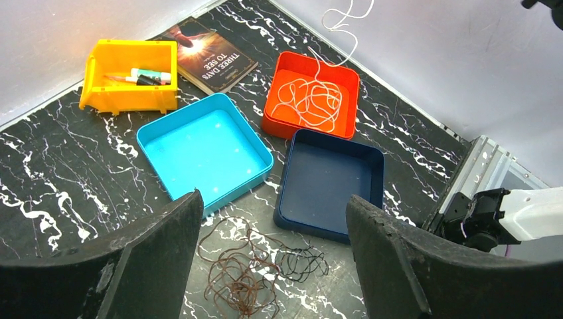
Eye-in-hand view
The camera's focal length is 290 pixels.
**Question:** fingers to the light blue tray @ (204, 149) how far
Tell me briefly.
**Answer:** 0.433 meters in a straight line.

